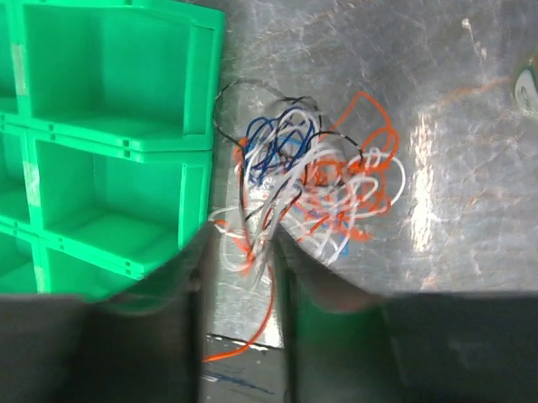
**If you cut the picture in two and binned the half without the part of the green plastic six-compartment bin at [89, 90], which half, left or right, did you bin?
(A) right
(B) left**
A

**For someone behind the camera facing the same way, is the green plastic divided tray at [117, 69] on their right-hand side?
(A) no
(B) yes**
A

